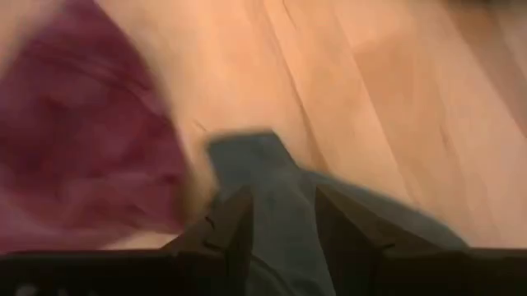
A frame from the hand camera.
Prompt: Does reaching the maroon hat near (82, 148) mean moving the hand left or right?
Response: left

